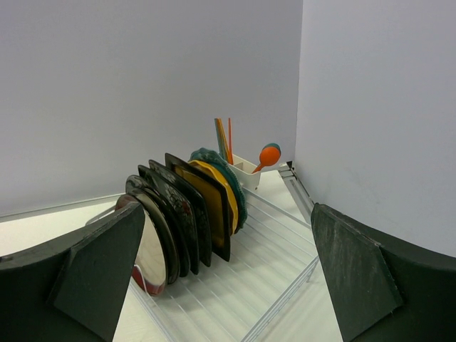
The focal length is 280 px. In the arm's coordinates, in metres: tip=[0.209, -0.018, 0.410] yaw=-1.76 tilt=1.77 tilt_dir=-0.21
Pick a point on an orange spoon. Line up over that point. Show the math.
Orange spoon: at (269, 154)
Spot straight below the gripper: below the image
Error right in the image ≈ 0.064 m
Error up in the image ≈ 0.373 m
Image right, in the arm's axes = (cos(yaw), sin(yaw)) = (cos(-1.76), sin(-1.76)) = (-0.188, -0.982)
Image up, in the arm's axes = (-sin(yaw), cos(yaw)) = (0.982, -0.188)
Move = error right * image right + error up * image up = 0.064 * (-0.188, -0.982) + 0.373 * (0.982, -0.188) = (0.354, -0.133) m
Goal = tip + move = (0.209, -0.018) + (0.354, -0.133) = (0.563, -0.151) m
Distance to move = sqrt(0.354^2 + (-0.133)^2) = 0.378 m
Lined up before the move (within 0.02 m)? 0.378 >= 0.02, so no
